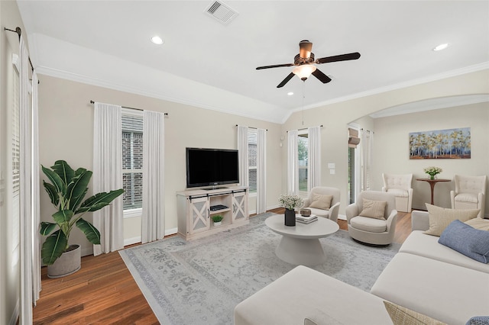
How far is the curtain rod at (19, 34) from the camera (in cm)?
158.6
